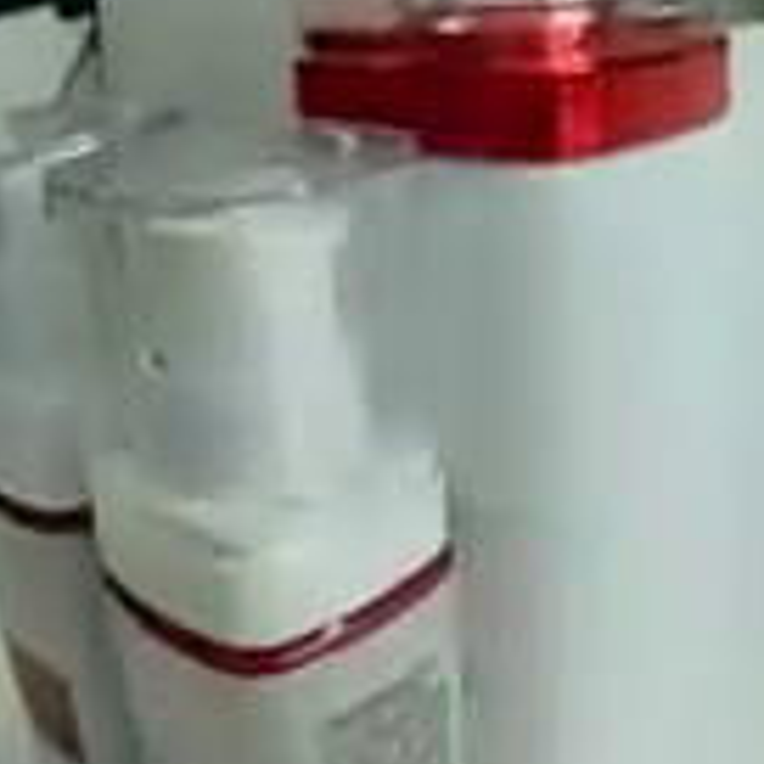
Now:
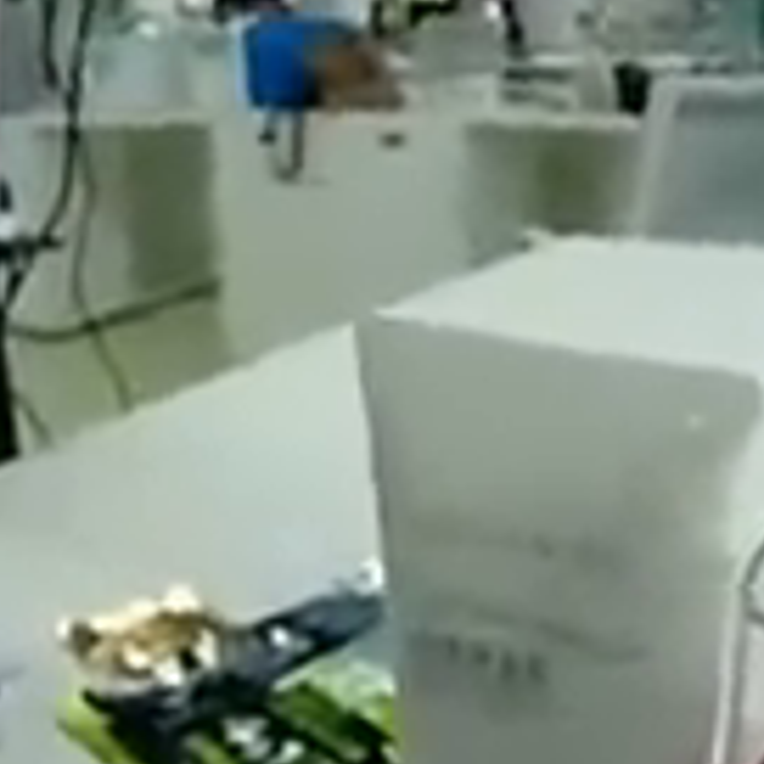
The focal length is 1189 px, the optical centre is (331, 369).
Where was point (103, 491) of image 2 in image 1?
hidden
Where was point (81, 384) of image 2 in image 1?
hidden
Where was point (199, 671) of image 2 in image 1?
hidden
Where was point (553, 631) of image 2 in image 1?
out of view
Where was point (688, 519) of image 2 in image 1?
out of view
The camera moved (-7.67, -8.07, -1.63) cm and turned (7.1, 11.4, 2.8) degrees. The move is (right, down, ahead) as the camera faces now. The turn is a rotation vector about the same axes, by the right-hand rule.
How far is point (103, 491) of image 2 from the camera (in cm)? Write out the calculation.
In image 1: hidden, so can't triangulate
Depth by eye ≈ 62.7 cm
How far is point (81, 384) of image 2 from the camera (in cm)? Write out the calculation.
In image 1: hidden, so can't triangulate
Depth by eye ≈ 336.3 cm
